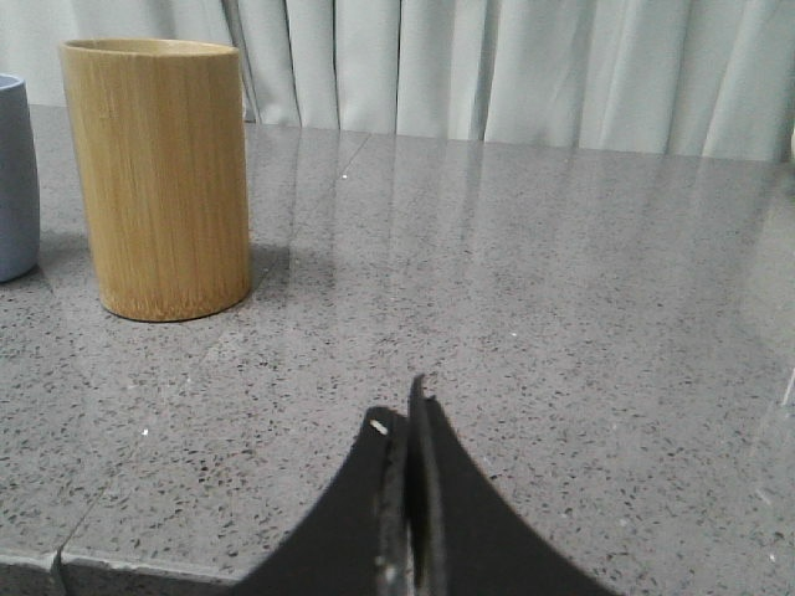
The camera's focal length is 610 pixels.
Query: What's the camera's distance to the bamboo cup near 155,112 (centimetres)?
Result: Approximately 27.3cm
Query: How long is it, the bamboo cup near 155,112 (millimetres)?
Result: Approximately 150mm
